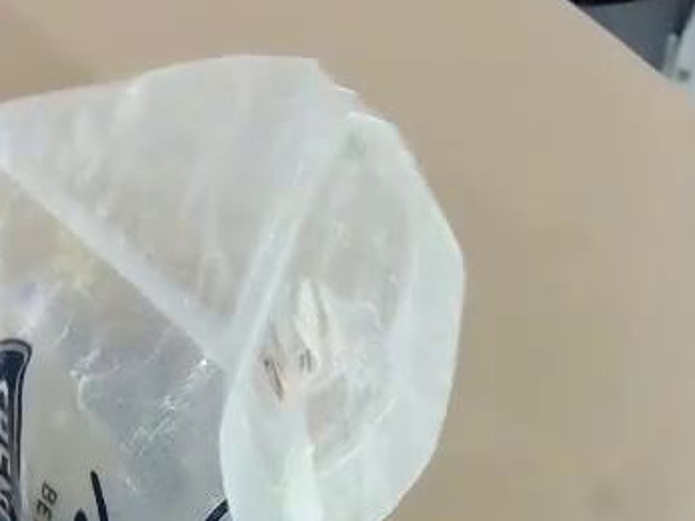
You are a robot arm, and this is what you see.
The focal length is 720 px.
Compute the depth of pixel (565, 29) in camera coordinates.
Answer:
630 mm
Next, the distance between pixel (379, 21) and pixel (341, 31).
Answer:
35 mm
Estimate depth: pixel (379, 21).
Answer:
537 mm
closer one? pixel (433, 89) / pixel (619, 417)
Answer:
Pixel (433, 89)
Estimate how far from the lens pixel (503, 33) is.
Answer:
597 mm
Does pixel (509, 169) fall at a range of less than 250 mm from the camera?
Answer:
No
